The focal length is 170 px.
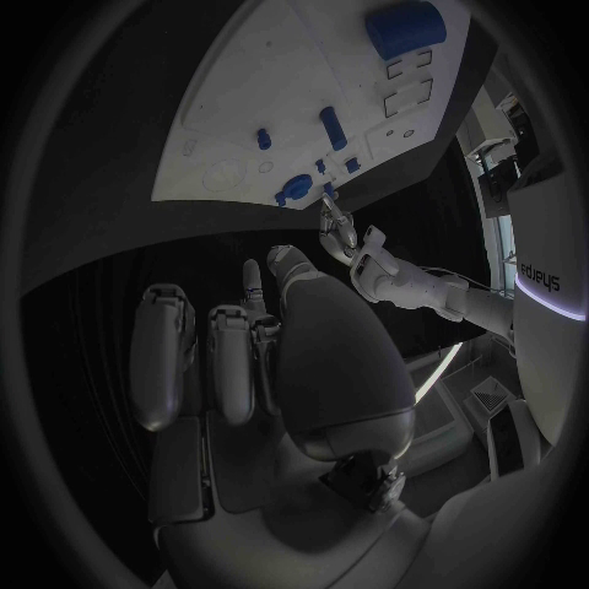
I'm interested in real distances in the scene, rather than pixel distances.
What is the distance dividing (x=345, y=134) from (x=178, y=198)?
9.98 inches

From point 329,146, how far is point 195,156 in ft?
0.641

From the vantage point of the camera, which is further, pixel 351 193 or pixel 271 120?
pixel 351 193

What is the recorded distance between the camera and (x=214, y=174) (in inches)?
7.22

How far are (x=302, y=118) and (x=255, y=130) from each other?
5.0 centimetres

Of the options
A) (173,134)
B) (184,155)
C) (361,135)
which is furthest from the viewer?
(361,135)

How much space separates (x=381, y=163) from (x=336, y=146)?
28.3cm

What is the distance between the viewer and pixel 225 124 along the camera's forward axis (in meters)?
0.110

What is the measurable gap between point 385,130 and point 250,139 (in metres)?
0.214

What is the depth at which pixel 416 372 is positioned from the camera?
160.8 cm

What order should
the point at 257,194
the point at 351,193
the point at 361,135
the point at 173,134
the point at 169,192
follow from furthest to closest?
the point at 351,193
the point at 257,194
the point at 361,135
the point at 169,192
the point at 173,134

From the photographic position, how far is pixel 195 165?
0.150 m

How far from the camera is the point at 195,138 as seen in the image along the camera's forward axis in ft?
0.388

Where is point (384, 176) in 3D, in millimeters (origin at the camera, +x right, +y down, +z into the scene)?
(290, -293, 412)

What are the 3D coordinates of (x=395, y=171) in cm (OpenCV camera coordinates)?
(31.7, -29.8, 38.7)

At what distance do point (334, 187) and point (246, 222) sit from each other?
0.240 metres

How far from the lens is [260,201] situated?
1.045 feet

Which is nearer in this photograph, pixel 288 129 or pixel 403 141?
pixel 288 129

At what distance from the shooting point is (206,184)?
19.4cm

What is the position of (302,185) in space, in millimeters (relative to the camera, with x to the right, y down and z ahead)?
(22, -166, 289)

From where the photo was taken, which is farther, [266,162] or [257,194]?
[257,194]

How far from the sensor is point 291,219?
1.715 ft

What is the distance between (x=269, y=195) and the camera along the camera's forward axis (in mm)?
309
